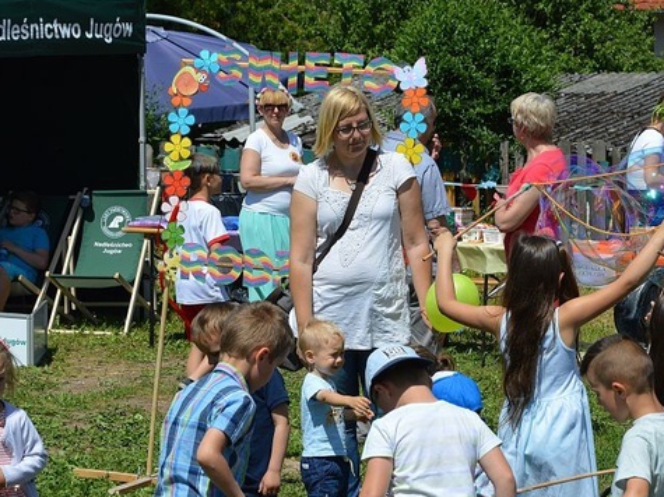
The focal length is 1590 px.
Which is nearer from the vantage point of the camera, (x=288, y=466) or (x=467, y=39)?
(x=288, y=466)

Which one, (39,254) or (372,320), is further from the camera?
(39,254)

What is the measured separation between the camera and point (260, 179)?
29.6ft

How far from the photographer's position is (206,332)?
5.68 metres

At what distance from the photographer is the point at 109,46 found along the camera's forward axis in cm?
1305

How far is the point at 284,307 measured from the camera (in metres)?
9.31

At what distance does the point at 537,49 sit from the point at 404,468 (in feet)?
63.0

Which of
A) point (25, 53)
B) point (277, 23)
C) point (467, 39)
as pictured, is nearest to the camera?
point (25, 53)

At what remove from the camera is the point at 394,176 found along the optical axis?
20.6 feet

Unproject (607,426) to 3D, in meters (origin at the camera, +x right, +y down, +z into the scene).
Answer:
(1.54, 0.99, 8.78)

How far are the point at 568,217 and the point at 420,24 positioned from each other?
13428 mm

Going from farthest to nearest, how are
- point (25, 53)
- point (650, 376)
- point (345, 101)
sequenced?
point (25, 53), point (345, 101), point (650, 376)

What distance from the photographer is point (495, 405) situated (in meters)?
9.42

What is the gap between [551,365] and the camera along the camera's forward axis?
206 inches

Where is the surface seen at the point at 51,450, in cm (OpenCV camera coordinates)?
(-149, 107, 846)

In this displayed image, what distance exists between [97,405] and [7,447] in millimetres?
4501

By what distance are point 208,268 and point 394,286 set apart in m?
2.41

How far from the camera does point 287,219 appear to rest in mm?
9136

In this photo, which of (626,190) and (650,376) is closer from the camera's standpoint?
(650,376)

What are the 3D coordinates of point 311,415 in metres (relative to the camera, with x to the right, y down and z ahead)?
(-0.08, 0.64, 6.11)

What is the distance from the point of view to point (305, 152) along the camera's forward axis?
19.2 meters

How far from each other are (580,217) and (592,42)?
914 inches

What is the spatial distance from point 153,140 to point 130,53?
9.63 meters
